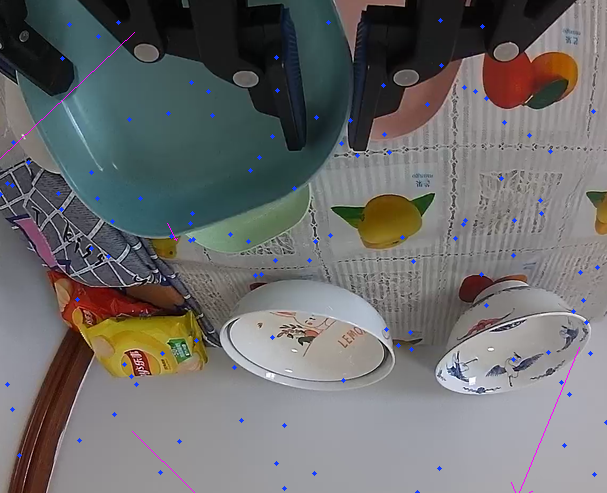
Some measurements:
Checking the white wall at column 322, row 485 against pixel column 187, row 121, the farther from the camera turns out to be the white wall at column 322, row 485.
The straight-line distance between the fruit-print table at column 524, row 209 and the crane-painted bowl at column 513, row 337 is 190 millimeters.
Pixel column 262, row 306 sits 298 millimeters from the camera.
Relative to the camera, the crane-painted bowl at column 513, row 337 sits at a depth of 342 millimeters.
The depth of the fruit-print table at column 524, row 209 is 245 millimeters.
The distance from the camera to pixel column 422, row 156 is 234 millimeters.
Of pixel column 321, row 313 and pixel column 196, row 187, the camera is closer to pixel column 196, row 187.
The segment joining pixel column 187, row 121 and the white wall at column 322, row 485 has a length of 425 millimeters.
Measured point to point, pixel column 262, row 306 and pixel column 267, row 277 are 73 millimeters apart.
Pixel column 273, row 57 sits 72 millimeters from the camera.
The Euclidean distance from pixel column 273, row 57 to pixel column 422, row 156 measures 192 millimeters.
